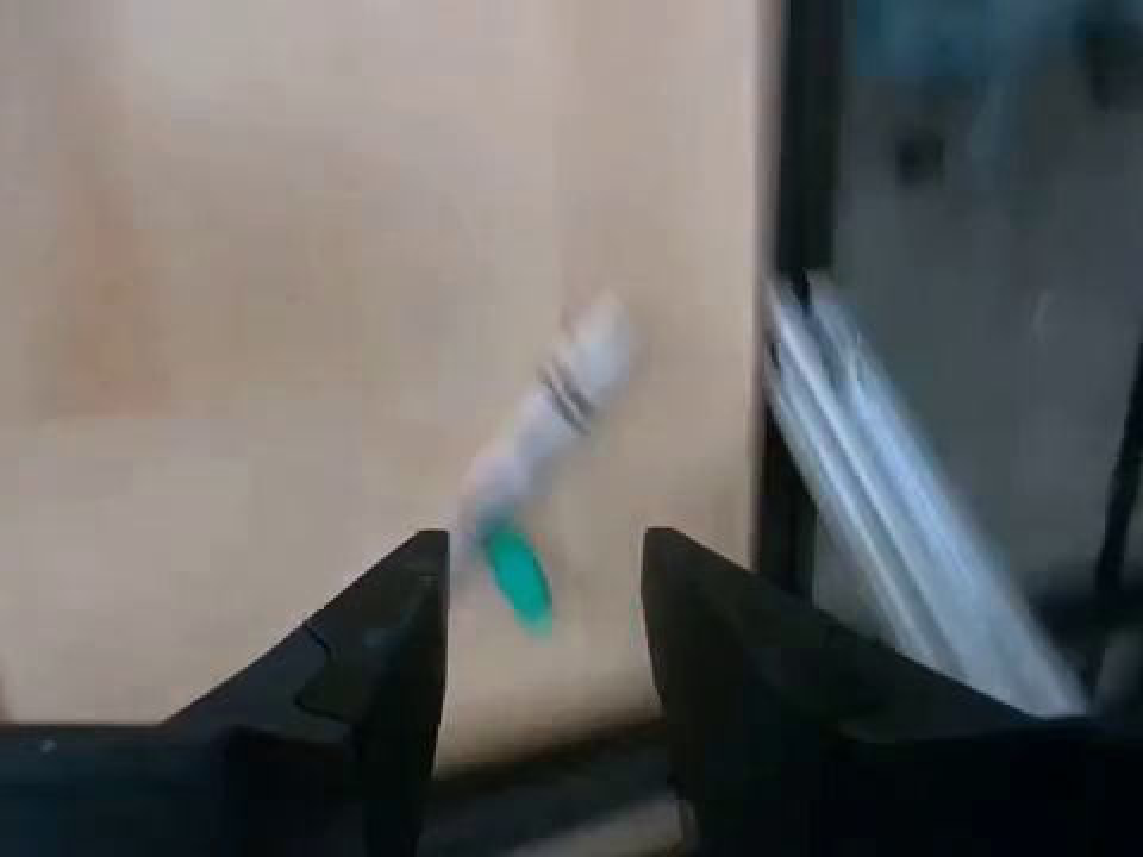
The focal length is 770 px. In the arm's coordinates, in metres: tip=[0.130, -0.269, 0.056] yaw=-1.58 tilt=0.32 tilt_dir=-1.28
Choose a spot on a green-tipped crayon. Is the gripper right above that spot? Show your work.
Green-tipped crayon: pixel (534, 453)
Where the gripper would land: (434, 447)
Offset right in the image ≈ 0.024 m
Offset up in the image ≈ -0.004 m
Image right, in the arm's axes = (cos(yaw), sin(yaw)) = (cos(-1.58), sin(-1.58)) = (-0.009, -1.000)
Image up, in the arm's axes = (-sin(yaw), cos(yaw)) = (1.000, -0.009)
Move = offset right × image right + offset up × image up = 0.024 × (-0.009, -1.000) + (-0.004) × (1.000, -0.009) = (-0.004, -0.024) m
Goal = tip + move = (0.130, -0.269) + (-0.004, -0.024) = (0.126, -0.293) m
Distance to move = √((-0.004)² + (-0.024)²) = 0.024 m
Lined up (within 0.02 m)? 0.024 ≥ 0.02, so no
